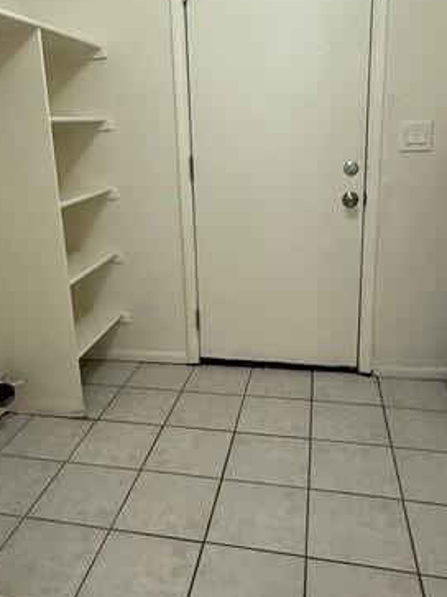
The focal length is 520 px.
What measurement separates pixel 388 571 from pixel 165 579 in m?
0.63

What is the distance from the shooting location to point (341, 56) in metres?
2.20

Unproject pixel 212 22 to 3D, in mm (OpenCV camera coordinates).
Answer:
(-55, -1236, 2233)

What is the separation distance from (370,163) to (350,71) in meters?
0.40

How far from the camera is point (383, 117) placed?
2.25 metres

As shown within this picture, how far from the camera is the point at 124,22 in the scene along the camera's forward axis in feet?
7.49

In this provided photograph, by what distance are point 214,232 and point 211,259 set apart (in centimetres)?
14

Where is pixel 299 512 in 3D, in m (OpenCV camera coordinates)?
(0.24, 0.69, 1.75)

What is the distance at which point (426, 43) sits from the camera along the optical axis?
215cm

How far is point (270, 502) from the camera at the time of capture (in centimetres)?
179

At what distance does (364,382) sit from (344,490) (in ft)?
2.70

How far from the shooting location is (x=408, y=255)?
244 cm

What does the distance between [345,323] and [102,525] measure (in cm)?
147

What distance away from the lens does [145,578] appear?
1497 mm

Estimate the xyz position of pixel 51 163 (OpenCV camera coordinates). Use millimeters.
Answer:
(-688, -541, 1974)

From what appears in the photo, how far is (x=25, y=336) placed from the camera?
224 cm

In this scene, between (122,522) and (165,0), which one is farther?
(165,0)

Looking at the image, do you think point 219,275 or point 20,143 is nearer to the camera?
point 20,143

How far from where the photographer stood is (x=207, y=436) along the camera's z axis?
2153mm

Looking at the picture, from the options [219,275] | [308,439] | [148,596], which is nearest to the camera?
[148,596]

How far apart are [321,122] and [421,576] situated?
5.69 ft

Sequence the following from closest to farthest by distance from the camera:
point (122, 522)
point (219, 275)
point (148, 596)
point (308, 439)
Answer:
point (148, 596)
point (122, 522)
point (308, 439)
point (219, 275)

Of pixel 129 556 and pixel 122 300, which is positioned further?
pixel 122 300
